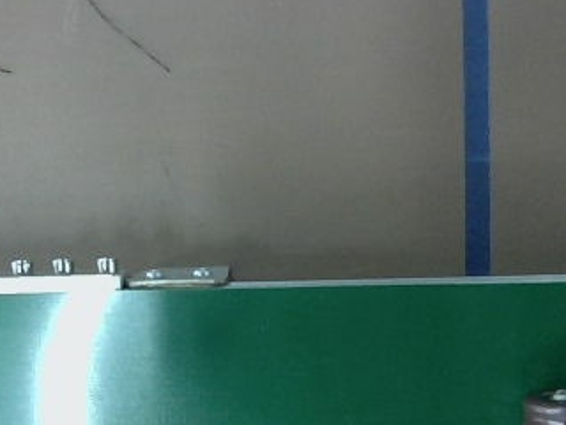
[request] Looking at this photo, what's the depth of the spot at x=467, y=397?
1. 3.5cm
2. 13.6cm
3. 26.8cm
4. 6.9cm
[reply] 3.
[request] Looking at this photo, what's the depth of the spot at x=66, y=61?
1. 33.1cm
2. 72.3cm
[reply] 1.
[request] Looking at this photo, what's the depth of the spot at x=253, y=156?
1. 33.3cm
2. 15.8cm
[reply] 1.
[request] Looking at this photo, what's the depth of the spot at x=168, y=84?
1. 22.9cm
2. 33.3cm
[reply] 2.
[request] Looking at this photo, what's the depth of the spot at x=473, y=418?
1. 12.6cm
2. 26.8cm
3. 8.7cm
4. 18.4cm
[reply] 2.
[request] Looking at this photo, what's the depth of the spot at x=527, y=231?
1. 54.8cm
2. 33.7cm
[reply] 2.
